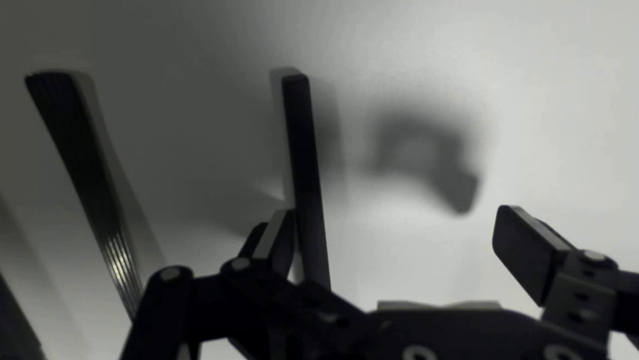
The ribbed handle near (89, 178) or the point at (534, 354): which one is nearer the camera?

the point at (534, 354)

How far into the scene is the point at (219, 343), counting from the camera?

178 millimeters

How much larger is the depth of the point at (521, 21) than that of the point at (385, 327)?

56 millimeters

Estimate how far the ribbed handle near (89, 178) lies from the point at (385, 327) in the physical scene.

108 millimeters

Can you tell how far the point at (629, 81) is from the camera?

158 millimeters

